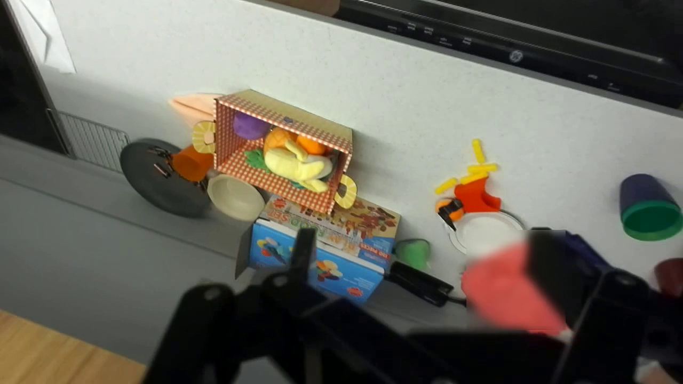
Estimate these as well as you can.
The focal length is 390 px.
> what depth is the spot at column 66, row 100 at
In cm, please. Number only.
97.4
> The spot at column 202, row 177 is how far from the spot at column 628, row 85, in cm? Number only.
86.6
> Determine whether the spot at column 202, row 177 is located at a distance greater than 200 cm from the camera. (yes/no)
no
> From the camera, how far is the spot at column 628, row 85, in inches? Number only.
25.4
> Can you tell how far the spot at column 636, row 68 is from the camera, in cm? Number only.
64.8
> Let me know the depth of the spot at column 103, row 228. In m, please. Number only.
1.077
